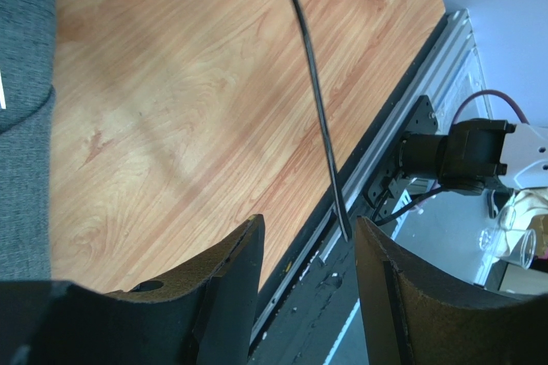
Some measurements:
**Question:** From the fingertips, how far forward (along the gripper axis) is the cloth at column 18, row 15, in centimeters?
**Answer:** around 10cm

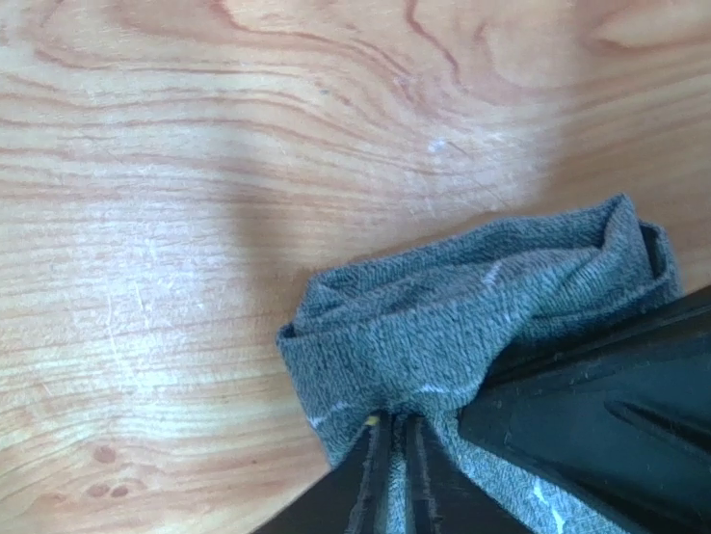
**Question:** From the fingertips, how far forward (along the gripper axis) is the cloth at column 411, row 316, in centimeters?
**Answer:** around 1cm

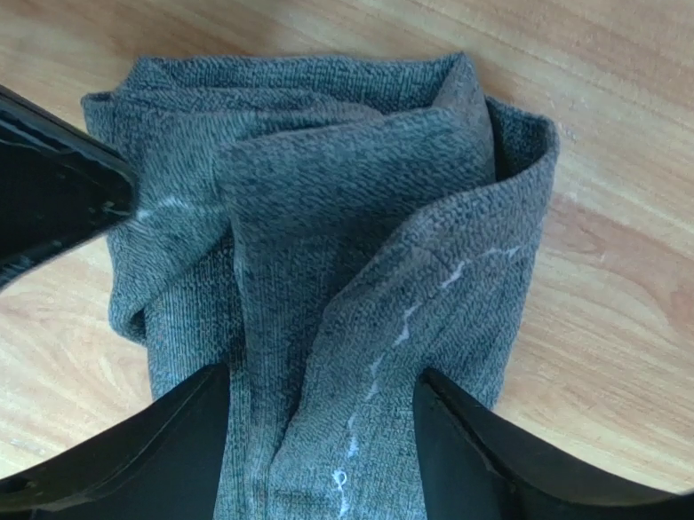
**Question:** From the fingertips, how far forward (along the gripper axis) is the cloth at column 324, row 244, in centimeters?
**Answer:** around 1cm

